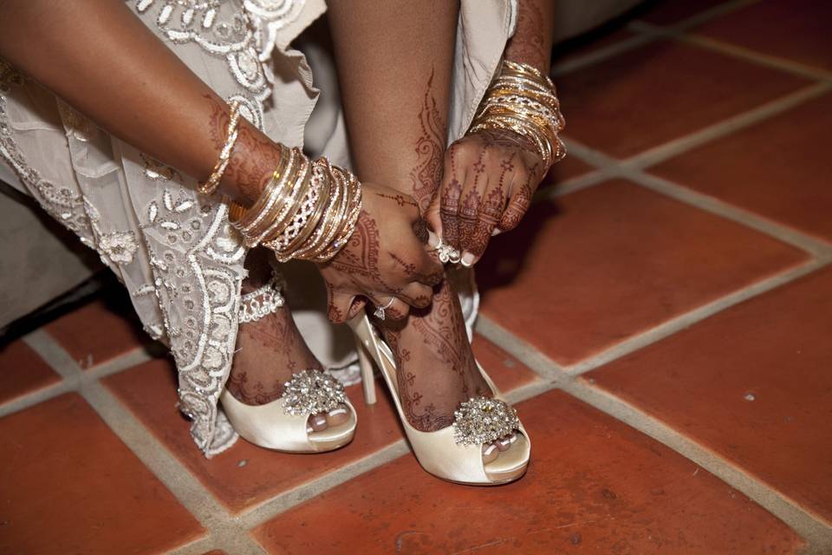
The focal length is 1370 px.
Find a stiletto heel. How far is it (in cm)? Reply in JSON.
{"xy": [465, 427], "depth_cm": 120.8}
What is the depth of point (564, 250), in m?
1.529
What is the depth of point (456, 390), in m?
1.238
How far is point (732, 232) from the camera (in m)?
1.525
